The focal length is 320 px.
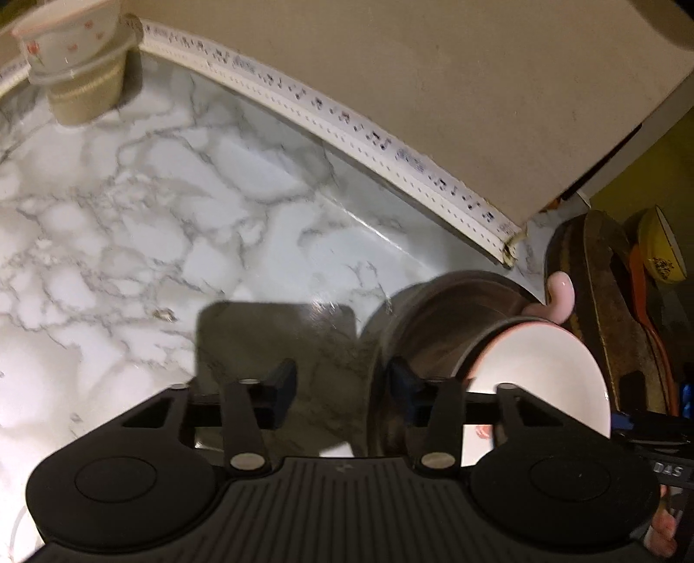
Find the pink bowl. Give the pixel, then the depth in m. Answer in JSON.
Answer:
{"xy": [542, 373], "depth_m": 0.146}

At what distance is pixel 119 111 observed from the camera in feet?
0.73

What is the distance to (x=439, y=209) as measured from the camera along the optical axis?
0.21m

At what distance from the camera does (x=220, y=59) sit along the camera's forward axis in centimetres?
20.3

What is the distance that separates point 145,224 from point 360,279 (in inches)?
6.25

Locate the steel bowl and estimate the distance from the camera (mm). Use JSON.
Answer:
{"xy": [438, 316], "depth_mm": 167}

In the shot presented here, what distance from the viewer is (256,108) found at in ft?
0.70

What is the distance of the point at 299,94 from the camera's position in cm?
20.5

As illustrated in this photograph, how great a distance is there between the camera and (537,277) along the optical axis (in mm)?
311

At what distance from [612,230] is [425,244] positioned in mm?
327

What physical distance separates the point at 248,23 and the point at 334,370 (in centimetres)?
25.4

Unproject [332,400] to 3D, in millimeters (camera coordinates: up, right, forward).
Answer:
(-68, -8, 189)

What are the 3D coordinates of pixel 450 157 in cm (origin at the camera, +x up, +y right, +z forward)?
(8.6, 7.0, 19.6)

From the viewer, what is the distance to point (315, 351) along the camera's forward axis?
0.651ft

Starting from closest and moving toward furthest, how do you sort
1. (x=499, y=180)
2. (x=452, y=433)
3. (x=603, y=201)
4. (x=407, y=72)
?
1. (x=452, y=433)
2. (x=407, y=72)
3. (x=499, y=180)
4. (x=603, y=201)

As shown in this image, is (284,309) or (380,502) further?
(284,309)

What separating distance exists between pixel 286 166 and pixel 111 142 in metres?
0.16

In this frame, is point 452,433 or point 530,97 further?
point 530,97

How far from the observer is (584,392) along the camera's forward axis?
5.25 inches
